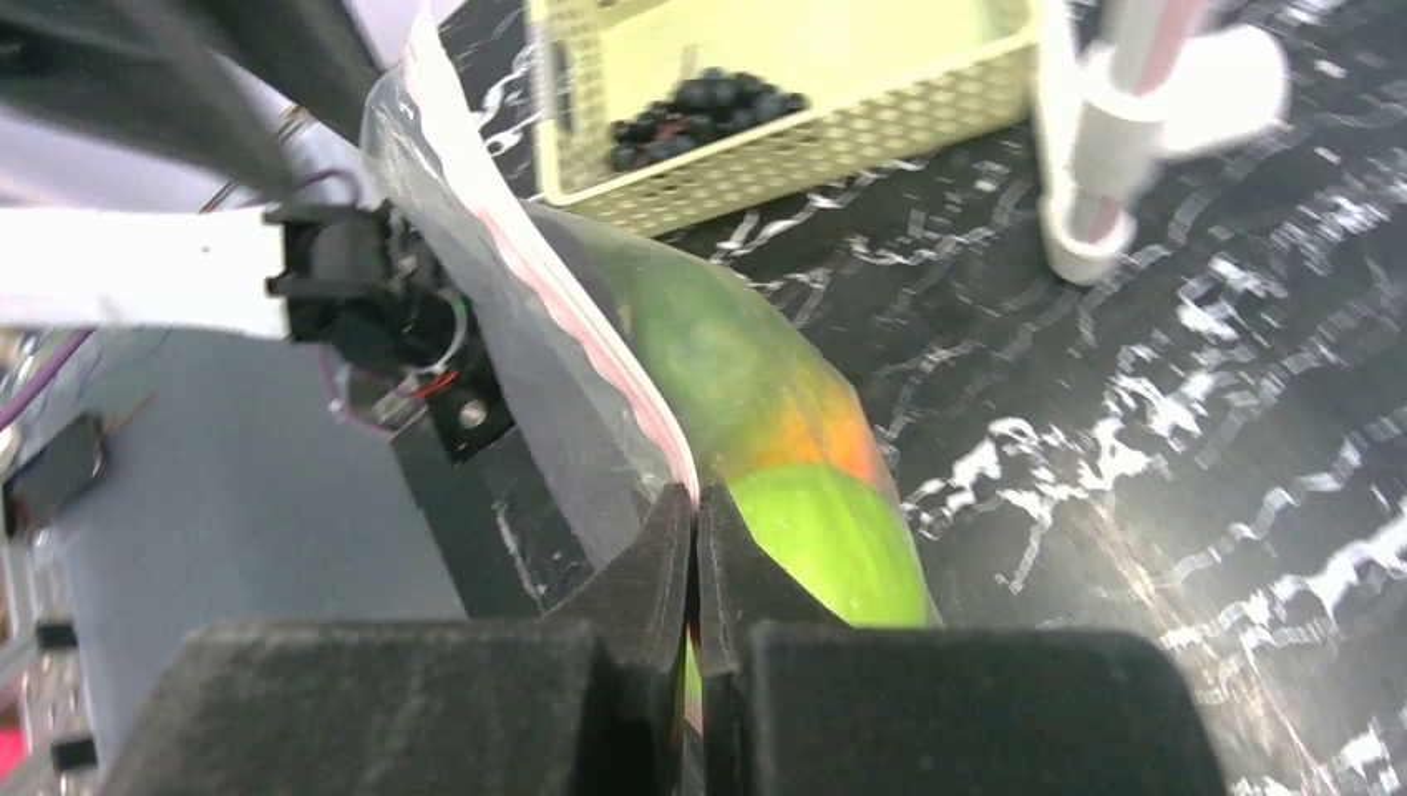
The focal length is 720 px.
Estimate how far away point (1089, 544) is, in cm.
36.5
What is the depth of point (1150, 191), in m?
0.390
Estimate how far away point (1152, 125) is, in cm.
23.7
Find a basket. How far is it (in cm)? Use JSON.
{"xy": [911, 83], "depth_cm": 36.5}
